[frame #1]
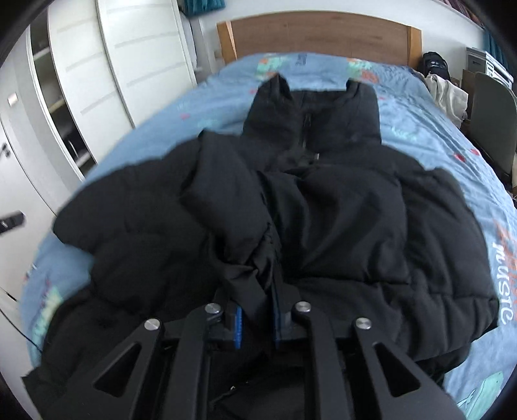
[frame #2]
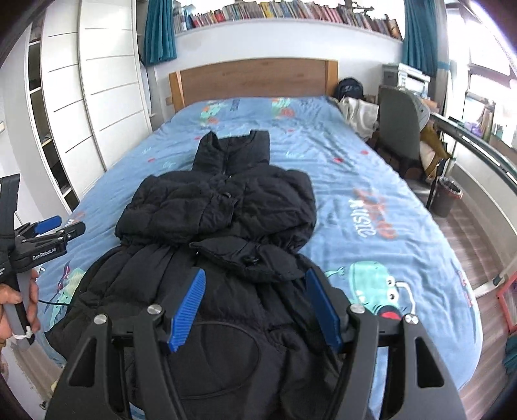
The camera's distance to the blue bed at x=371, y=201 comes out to 522 millimeters.
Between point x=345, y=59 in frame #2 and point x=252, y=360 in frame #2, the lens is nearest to point x=252, y=360 in frame #2.
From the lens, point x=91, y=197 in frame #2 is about 704 millimeters away.
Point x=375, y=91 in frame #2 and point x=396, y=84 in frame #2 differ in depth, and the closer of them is point x=396, y=84 in frame #2.
